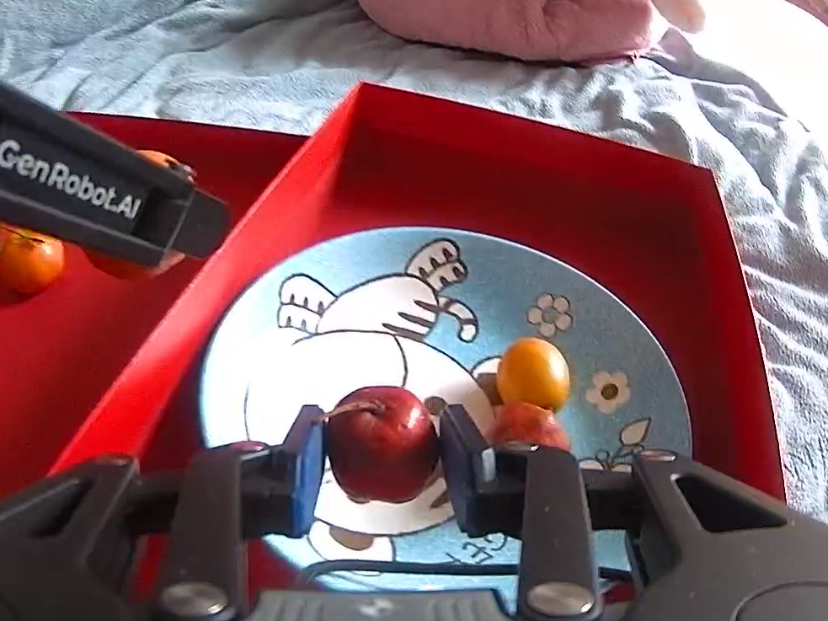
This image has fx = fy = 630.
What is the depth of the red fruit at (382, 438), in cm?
14.4
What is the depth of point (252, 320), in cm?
27.7
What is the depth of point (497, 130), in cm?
39.2
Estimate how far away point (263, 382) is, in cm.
26.8
